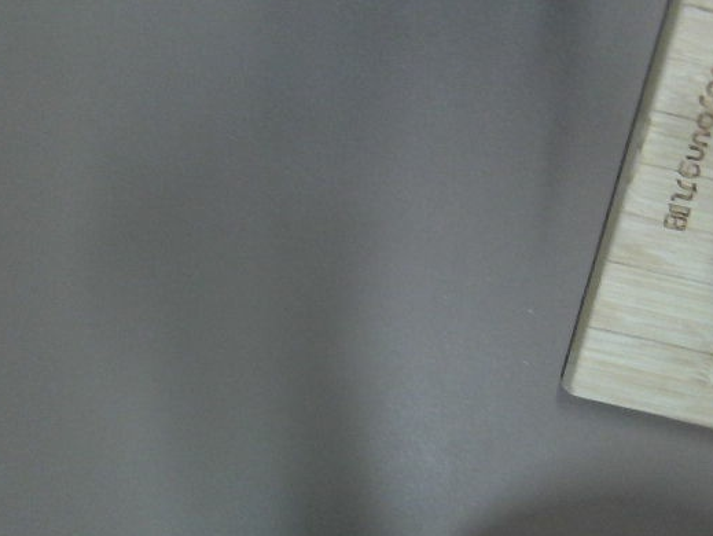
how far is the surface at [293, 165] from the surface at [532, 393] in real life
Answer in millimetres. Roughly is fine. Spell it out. One hundred fifty-nine millimetres
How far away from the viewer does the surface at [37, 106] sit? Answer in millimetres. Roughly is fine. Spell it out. Three hundred seven millimetres
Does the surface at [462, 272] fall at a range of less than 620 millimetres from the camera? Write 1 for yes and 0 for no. 1
